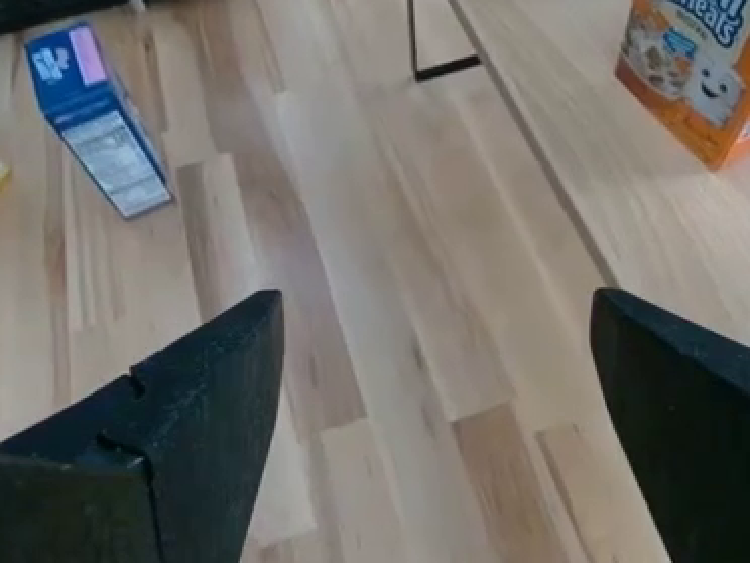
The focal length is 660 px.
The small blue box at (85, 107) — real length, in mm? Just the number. 134
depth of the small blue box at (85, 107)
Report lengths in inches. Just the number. 15.5
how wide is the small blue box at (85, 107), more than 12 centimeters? No
